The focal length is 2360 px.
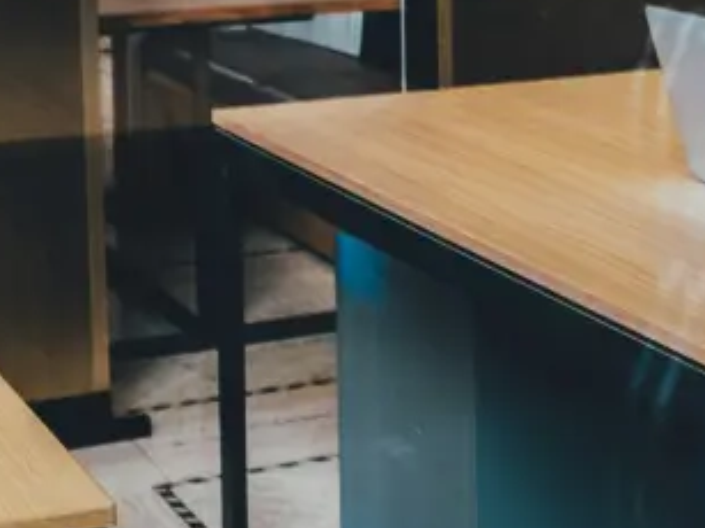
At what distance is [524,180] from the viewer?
6.89 feet

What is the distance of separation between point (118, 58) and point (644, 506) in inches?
54.6

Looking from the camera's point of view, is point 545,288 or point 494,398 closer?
point 545,288

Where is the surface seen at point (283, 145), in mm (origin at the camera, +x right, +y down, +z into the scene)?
(-67, -116, 2320)

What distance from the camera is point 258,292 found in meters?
3.91

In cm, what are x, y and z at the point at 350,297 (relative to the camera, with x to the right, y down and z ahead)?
(0, 4, 259)

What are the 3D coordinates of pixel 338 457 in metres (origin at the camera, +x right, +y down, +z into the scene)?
(-0.01, 0.22, 2.77)

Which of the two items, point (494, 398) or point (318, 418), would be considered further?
point (318, 418)

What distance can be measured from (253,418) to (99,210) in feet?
1.18

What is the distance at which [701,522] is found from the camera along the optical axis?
2.28 metres

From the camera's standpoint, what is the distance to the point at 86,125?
3.24m

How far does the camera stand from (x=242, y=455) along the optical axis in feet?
8.66

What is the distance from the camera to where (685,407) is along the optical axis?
157cm

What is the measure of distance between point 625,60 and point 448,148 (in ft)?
4.67

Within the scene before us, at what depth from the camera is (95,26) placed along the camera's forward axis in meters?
3.22

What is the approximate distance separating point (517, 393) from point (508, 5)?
1.33m

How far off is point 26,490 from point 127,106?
2.36 m

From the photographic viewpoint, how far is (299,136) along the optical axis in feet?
7.75

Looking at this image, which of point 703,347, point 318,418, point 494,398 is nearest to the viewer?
point 703,347

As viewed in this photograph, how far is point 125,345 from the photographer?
11.8 feet

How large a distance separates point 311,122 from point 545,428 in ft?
1.32

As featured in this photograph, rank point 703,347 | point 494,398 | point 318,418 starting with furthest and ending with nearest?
point 318,418 → point 494,398 → point 703,347
